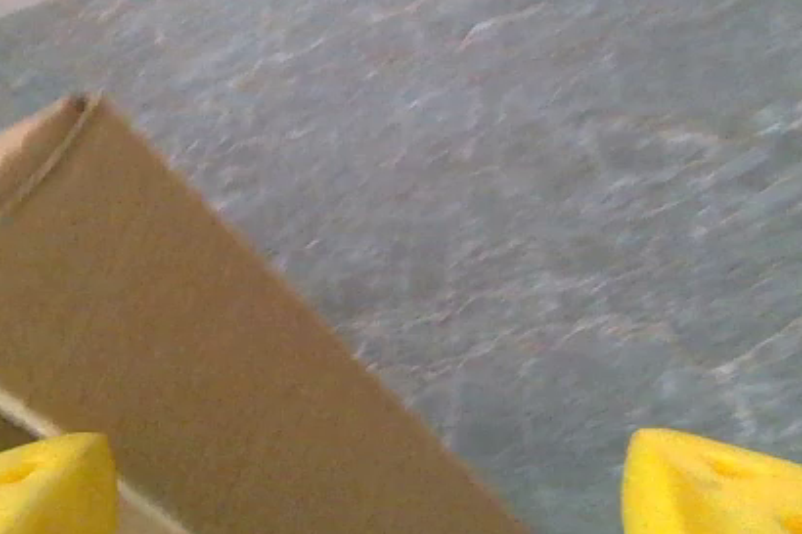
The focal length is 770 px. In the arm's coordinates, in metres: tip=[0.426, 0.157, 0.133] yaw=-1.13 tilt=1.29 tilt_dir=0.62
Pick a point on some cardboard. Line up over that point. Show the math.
Cardboard: at (38, 282)
Going straight down, the gripper lands: below the picture
Offset right in the picture ≈ -0.028 m
Offset up in the picture ≈ 0.018 m
Picture right, in the arm's axes = (cos(yaw), sin(yaw)) = (cos(-1.13), sin(-1.13)) = (0.427, -0.904)
Picture up, in the arm's axes = (-sin(yaw), cos(yaw)) = (0.904, 0.427)
Move = offset right × picture right + offset up × picture up = -0.028 × (0.427, -0.904) + 0.018 × (0.904, 0.427) = (0.004, 0.033) m
New position = tip + move = (0.426, 0.157) + (0.004, 0.033) = (0.430, 0.190) m
Distance to move = √(0.004² + 0.033²) = 0.033 m
Lined up before moving (within 0.02 m)? 0.033 ≥ 0.02, so no
